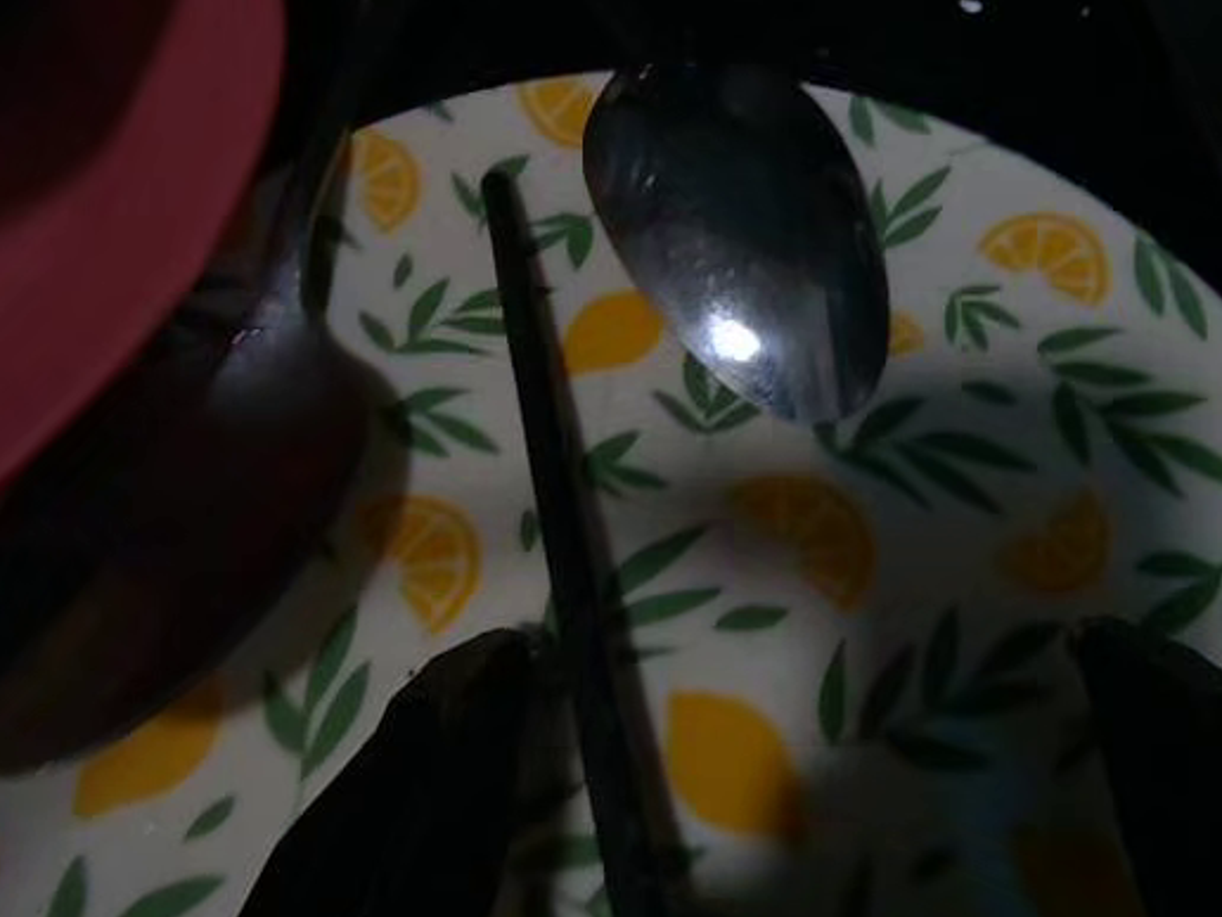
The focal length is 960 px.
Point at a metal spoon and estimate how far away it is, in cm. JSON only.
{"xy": [735, 233], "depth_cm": 13.6}
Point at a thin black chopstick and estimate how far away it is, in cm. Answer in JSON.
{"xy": [595, 700], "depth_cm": 10.2}
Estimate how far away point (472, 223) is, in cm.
14.2
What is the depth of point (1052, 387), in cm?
13.4
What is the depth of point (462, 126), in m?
0.15
